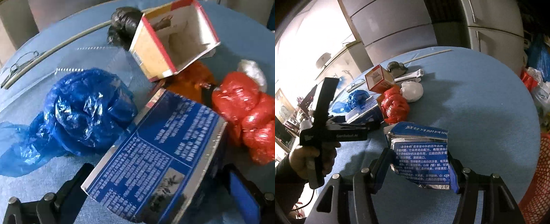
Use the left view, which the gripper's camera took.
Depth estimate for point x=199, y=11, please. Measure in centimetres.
10.3 centimetres.
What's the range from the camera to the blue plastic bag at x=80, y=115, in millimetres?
93 millimetres.
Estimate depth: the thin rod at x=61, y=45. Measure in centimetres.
27.7 centimetres.
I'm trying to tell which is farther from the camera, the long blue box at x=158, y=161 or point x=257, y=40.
Point x=257, y=40.
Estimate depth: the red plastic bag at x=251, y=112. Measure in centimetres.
8.8 centimetres.
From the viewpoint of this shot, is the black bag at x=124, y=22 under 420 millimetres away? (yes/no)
Yes.
